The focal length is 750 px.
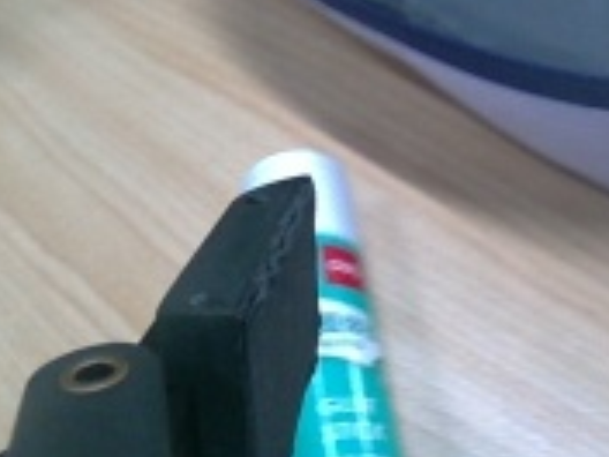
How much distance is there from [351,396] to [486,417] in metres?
0.03

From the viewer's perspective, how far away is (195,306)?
0.243 feet

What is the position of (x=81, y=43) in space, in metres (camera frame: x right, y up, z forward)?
(-0.073, 0.063, 0.266)

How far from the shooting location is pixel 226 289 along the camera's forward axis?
7.7 centimetres

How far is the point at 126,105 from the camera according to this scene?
0.24 metres

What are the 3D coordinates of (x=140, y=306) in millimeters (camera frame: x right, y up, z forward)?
(-37, -18, 187)

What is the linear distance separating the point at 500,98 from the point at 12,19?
0.19 m

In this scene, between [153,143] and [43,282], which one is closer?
[43,282]

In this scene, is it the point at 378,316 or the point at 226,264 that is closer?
the point at 226,264

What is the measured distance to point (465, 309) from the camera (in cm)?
16.7

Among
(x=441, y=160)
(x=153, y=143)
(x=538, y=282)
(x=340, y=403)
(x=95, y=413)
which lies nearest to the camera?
(x=95, y=413)

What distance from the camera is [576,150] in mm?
166

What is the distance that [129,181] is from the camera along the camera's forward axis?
216mm

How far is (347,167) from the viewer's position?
7.98 inches

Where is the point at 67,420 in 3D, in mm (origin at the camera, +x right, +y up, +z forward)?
(-19, -16, 66)

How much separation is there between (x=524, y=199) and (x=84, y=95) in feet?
0.46

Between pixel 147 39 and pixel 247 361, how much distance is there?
20.6 cm

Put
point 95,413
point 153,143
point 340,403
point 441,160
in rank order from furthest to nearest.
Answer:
point 153,143, point 441,160, point 340,403, point 95,413

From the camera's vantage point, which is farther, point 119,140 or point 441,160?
point 119,140

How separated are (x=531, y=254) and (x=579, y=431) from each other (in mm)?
44

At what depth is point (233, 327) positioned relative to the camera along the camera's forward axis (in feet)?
0.24

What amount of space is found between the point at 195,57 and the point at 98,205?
6.4cm

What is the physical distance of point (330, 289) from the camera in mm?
155
